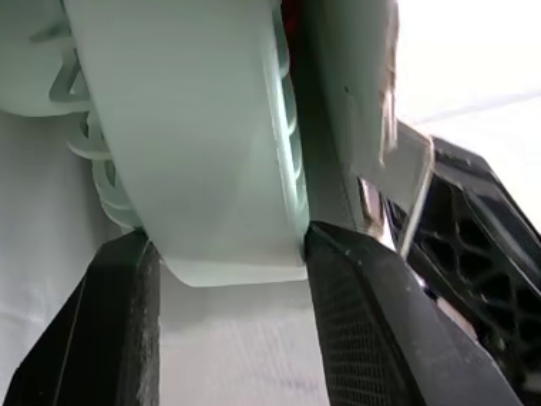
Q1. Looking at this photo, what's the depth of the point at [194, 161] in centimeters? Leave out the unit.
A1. 7.6

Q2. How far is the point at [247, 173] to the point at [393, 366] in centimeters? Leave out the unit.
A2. 3.2

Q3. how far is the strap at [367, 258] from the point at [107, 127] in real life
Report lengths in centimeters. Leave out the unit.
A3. not in the image

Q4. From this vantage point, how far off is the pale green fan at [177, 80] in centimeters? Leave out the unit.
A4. 6.9

